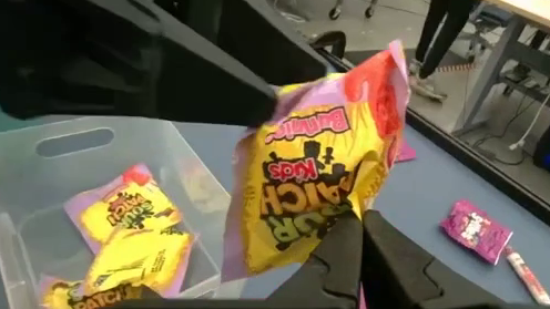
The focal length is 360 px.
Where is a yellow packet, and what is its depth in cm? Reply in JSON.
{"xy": [143, 255], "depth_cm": 26.2}
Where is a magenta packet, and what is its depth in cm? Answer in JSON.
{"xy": [480, 234], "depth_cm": 40.9}
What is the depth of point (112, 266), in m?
0.254
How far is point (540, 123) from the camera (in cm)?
256.3
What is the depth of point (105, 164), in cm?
33.3
